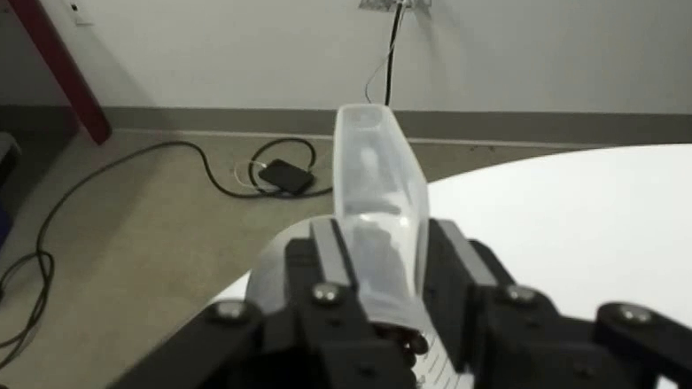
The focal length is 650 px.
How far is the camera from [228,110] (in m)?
1.757

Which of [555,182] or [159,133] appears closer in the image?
[555,182]

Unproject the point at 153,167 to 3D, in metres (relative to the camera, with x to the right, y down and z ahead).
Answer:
(-0.549, -0.076, 1.804)

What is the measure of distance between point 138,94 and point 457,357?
5.880ft

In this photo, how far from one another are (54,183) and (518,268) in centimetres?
167.2

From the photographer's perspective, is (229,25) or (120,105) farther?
(120,105)

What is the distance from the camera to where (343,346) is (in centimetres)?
10.5

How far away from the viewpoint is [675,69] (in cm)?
136.7

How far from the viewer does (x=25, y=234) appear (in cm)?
171.8

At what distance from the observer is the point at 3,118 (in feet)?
6.581

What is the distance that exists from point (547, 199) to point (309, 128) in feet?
4.089

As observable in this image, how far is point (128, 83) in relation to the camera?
5.801 ft

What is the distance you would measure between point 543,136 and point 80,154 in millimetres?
1310

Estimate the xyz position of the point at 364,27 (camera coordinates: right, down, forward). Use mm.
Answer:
(38, -371, 1455)

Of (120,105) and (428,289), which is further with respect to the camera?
(120,105)

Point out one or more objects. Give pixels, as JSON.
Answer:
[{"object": "measuring cup", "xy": [372, 182]}]

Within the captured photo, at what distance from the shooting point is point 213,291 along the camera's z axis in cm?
145.6

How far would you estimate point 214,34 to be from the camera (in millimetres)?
1560
